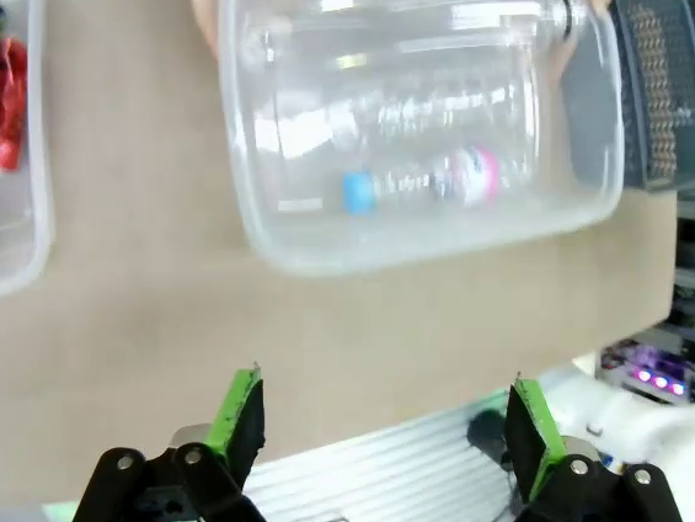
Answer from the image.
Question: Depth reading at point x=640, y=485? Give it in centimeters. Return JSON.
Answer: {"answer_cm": 7.8}

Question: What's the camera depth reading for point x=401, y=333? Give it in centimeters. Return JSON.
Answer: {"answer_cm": 50.0}

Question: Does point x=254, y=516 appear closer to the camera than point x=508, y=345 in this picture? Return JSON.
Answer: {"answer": true}

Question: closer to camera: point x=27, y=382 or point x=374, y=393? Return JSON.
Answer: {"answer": "point x=27, y=382"}

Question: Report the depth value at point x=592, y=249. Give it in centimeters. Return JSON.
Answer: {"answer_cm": 59.5}

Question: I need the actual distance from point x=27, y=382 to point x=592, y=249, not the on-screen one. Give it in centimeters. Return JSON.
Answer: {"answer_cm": 74.2}

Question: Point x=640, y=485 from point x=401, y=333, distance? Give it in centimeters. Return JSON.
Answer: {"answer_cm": 42.3}

